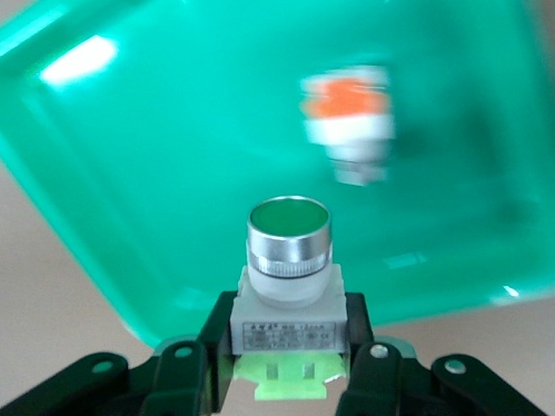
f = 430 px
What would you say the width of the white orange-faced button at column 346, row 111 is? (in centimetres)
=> Around 5.2 centimetres, I'd say.
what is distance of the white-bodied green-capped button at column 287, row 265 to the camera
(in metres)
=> It's roughly 0.128 metres from the lens.
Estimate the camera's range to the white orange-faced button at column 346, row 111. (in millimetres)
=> Looks like 231 millimetres.
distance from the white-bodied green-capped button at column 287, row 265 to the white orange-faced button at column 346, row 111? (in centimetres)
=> Estimated: 11.9 centimetres.
